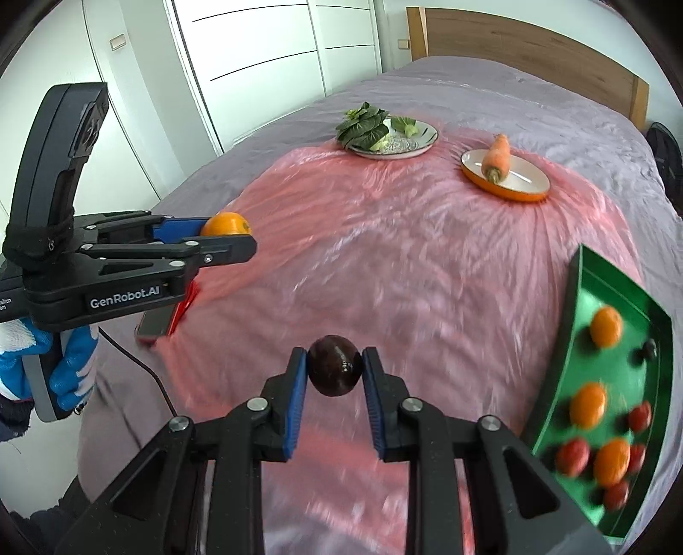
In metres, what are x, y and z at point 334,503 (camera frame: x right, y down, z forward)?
(0.000, 0.166, 0.150)

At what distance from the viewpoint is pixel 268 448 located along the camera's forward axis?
61mm

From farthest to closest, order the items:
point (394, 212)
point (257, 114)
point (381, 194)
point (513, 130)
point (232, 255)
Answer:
point (257, 114) > point (513, 130) > point (381, 194) > point (394, 212) > point (232, 255)

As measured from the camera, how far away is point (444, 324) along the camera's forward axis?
0.728ft

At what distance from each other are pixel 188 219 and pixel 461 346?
9.47 inches

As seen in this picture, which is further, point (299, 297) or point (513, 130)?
point (513, 130)

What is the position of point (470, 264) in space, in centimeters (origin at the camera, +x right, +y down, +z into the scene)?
(14.7, -2.3, 25.5)

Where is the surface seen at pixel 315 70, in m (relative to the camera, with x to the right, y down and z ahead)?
(-0.092, -1.118, 1.020)

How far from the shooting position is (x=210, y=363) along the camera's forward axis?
24.4cm

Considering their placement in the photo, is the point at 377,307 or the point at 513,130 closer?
the point at 377,307

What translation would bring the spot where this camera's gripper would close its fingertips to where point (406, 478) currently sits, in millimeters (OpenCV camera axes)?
(51, 99, 15)

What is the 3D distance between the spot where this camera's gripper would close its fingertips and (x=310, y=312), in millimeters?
131

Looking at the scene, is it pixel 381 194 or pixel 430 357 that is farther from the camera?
pixel 381 194

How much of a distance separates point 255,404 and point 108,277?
80 mm

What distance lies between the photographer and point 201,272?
1.100 ft

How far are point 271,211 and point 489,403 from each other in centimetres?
35.5

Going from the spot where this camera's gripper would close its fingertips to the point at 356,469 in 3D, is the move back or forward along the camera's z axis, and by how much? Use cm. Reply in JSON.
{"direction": "forward", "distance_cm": 2.8}

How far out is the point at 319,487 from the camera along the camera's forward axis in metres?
0.160

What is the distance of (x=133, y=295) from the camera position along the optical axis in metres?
0.086

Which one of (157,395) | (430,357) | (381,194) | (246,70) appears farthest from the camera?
(246,70)

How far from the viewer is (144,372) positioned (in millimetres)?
255

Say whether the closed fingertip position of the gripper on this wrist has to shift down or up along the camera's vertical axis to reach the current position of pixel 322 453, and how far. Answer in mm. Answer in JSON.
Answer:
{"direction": "down", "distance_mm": 91}

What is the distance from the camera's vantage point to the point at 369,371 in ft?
0.314

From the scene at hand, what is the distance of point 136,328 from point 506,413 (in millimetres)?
452

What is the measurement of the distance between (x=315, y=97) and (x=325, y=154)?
3.329ft

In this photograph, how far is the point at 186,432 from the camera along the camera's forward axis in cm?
5.8

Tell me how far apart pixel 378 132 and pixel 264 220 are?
268 mm
